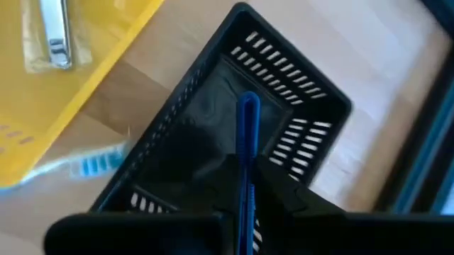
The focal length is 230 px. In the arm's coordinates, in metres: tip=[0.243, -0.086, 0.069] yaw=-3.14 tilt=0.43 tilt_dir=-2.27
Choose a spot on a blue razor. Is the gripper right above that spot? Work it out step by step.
Blue razor: at (247, 134)
Spot straight below the gripper: (210, 145)
Offset right in the picture ≈ -0.004 m
Offset up in the picture ≈ 0.015 m
Picture right, in the arm's axes = (cos(yaw), sin(yaw)) = (cos(-3.14), sin(-3.14)) = (-1.000, -0.002)
Picture up, in the arm's axes = (-sin(yaw), cos(yaw)) = (0.002, -1.000)
Move = offset right × picture right + offset up × picture up = -0.004 × (-1.000, -0.002) + 0.015 × (0.002, -1.000) = (0.004, -0.015) m
Goal = tip + move = (0.243, -0.086) + (0.004, -0.015) = (0.247, -0.101) m
Length of the move = √(0.004² + (-0.015)²) = 0.016 m
Lined up (within 0.02 m)? 0.016 < 0.02, so yes
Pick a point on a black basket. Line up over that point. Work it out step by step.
Black basket: at (298, 106)
Spot straight below the gripper: (210, 145)
Offset right in the picture ≈ 0.075 m
Offset up in the picture ≈ 0.032 m
Picture right, in the arm's axes = (cos(yaw), sin(yaw)) = (cos(-3.14), sin(-3.14)) = (-1.000, -0.002)
Picture up, in the arm's axes = (-sin(yaw), cos(yaw)) = (0.002, -1.000)
Move = offset right × picture right + offset up × picture up = 0.075 × (-1.000, -0.002) + 0.032 × (0.002, -1.000) = (-0.075, -0.032) m
Goal = tip + move = (0.243, -0.086) + (-0.075, -0.032) = (0.168, -0.118) m
Length of the move = √((-0.075)² + (-0.032)²) = 0.082 m
Lined up already (within 0.02 m)? 0.082 ≥ 0.02, so no
